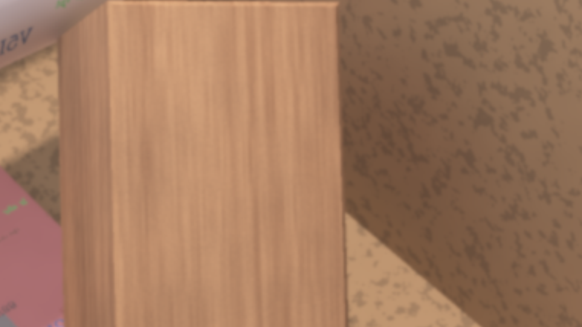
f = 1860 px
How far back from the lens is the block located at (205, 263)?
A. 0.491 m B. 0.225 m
A.
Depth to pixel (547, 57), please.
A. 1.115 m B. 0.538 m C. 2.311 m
B.
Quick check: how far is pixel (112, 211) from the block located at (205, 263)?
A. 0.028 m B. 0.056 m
A.
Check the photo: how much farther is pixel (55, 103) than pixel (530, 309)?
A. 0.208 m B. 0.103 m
B.
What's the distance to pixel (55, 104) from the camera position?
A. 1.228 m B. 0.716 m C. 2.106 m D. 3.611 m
B.
